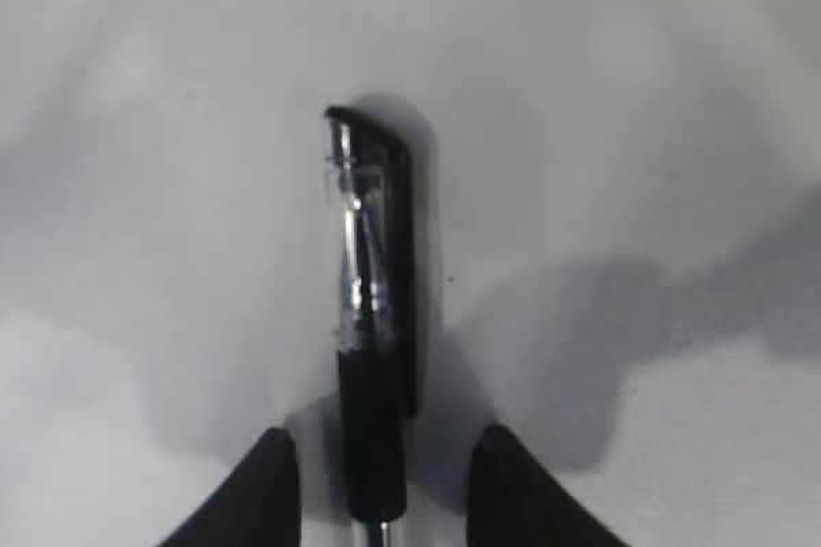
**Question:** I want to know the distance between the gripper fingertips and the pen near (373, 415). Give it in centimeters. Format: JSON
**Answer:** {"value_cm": 1.2}

